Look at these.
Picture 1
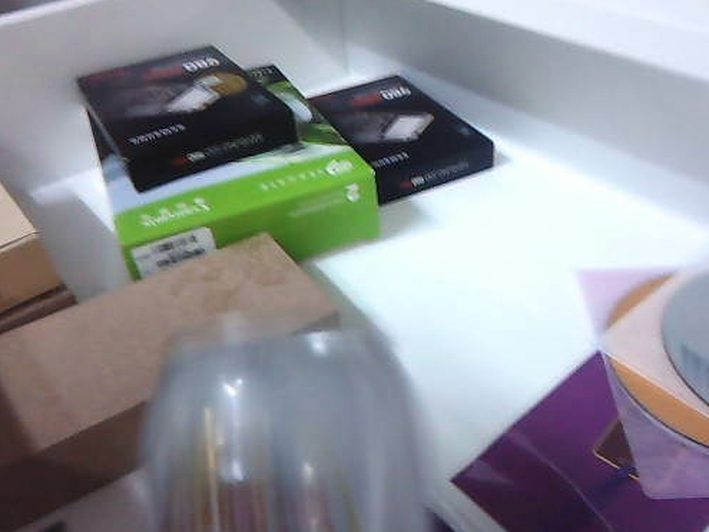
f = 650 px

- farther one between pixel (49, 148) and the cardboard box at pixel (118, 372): Pixel (49, 148).
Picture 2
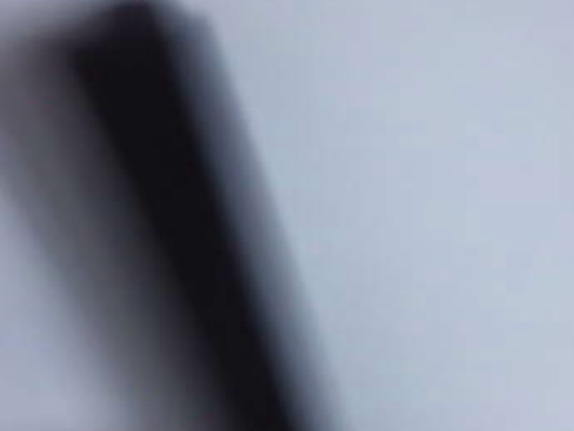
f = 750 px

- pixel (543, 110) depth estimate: 11.1 centimetres.
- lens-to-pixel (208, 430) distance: 13.7 centimetres.
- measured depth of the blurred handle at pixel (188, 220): 11.2 centimetres.
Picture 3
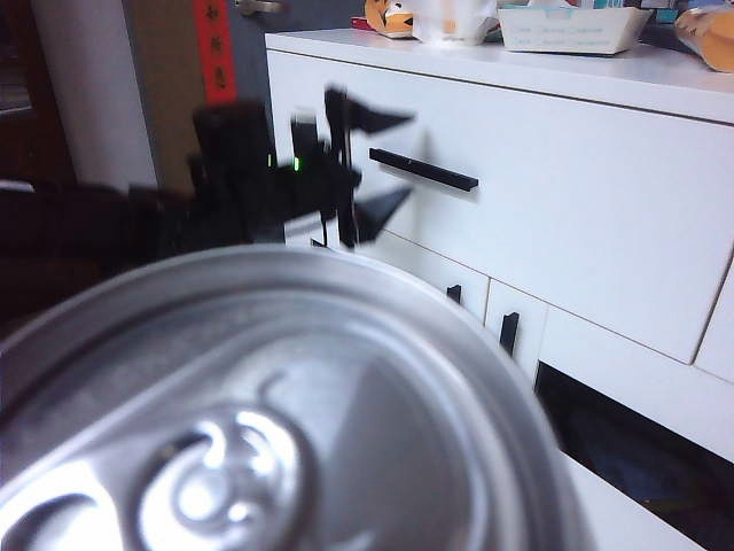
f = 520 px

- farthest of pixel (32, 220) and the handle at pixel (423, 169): The handle at pixel (423, 169).
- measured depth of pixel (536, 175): 47.9 centimetres.
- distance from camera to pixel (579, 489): 46.1 centimetres.
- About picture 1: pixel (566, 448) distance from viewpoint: 27.0 centimetres.
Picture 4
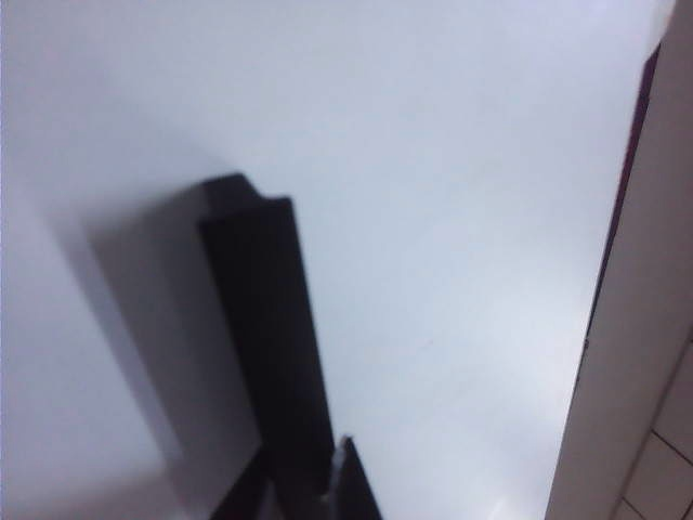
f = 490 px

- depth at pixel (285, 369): 9.1 centimetres.
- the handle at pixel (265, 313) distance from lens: 8.4 centimetres.
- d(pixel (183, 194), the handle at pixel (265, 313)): 2.8 centimetres.
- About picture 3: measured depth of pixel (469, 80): 50.5 centimetres.
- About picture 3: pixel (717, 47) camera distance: 41.8 centimetres.
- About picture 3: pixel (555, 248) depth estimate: 49.0 centimetres.
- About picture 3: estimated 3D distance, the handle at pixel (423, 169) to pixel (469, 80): 10.2 centimetres.
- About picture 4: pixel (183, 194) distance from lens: 9.1 centimetres.
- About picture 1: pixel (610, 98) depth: 39.0 centimetres.
